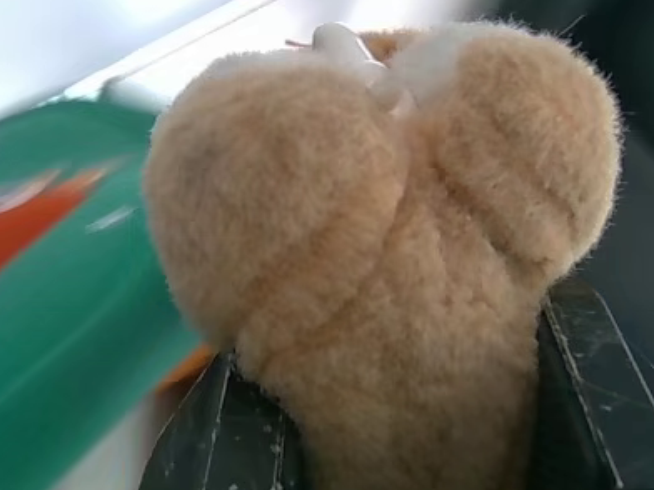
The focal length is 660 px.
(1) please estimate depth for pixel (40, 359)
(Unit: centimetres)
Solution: 10.6 centimetres
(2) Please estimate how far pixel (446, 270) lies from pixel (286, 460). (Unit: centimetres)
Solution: 2.5 centimetres
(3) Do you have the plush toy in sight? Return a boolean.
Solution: true
